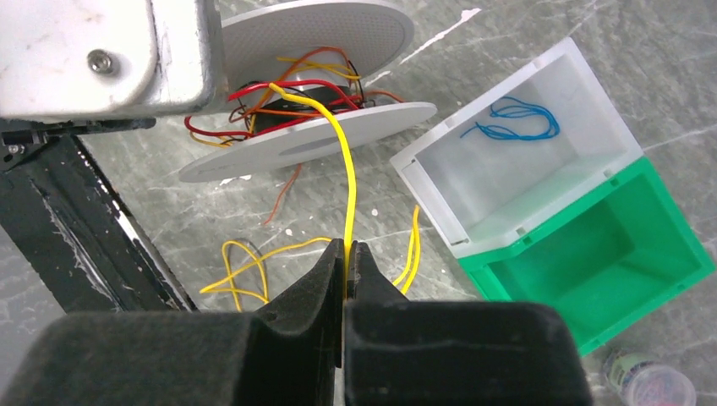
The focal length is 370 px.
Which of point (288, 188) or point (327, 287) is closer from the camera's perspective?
point (327, 287)

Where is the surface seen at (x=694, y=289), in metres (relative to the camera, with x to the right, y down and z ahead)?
(0.361, 0.097, 0.397)

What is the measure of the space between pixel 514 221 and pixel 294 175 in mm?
224

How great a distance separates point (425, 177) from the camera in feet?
1.140

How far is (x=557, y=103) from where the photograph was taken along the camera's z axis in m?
0.360

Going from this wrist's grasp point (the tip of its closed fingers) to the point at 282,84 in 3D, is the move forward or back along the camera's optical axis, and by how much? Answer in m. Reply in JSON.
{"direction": "forward", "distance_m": 0.109}

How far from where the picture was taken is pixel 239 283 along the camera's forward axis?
1.320ft

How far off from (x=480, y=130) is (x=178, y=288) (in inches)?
14.62

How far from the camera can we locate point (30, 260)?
0.399 metres

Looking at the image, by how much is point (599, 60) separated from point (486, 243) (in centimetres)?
23.6

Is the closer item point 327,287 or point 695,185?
point 327,287

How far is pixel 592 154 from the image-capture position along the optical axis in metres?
0.360

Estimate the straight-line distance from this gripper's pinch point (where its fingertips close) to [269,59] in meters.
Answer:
0.162

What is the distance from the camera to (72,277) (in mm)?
399

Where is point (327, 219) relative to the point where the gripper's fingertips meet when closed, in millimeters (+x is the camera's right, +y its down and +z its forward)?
(-35, 1, 247)

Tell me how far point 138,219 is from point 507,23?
44.8 centimetres

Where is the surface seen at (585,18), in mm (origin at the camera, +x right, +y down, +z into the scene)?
(230, -191, 379)

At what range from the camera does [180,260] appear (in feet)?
1.318

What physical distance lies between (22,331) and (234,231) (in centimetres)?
26.6

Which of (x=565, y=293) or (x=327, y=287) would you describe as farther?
(x=565, y=293)

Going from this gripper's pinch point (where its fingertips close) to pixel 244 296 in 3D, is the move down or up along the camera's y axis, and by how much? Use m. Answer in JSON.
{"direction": "down", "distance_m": 0.086}

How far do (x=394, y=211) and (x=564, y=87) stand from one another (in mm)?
200

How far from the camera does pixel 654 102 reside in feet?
1.260

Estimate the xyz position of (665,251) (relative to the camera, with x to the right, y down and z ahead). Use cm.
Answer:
(28.8, 4.8, 34.9)

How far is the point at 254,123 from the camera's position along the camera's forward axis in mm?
256
